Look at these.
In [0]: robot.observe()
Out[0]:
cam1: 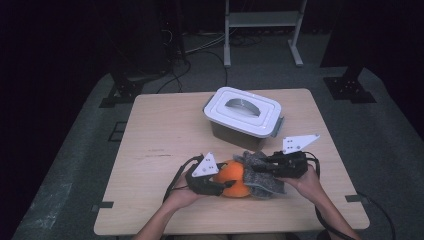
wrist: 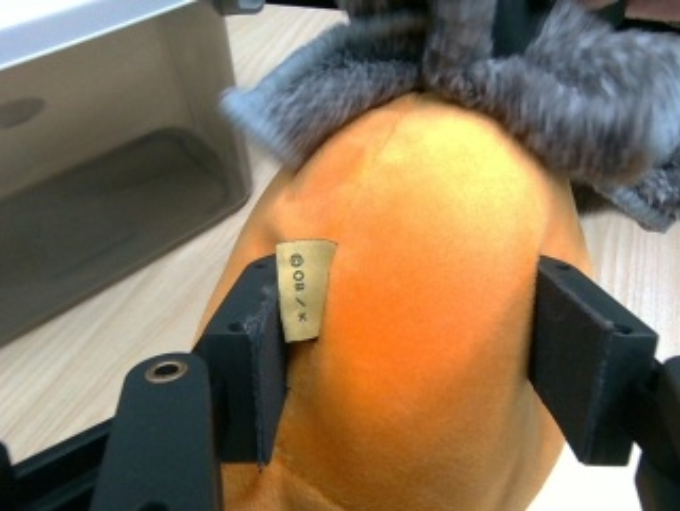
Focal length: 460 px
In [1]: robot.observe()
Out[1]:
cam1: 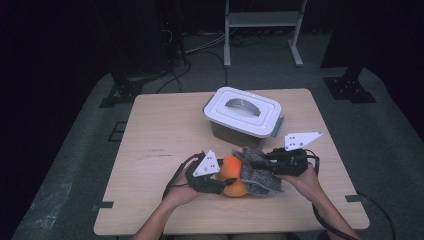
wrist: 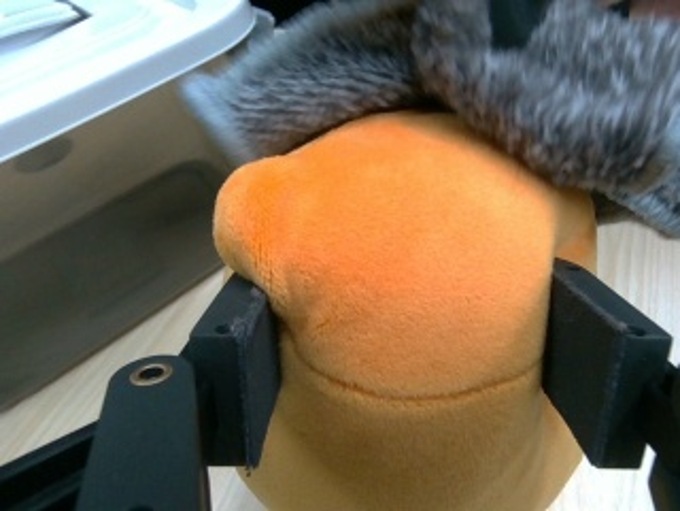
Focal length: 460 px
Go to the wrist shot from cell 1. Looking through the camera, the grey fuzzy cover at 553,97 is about 0.10 m away.
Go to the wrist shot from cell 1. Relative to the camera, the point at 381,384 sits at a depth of 0.08 m.
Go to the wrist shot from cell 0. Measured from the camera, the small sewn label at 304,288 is 0.09 m away.
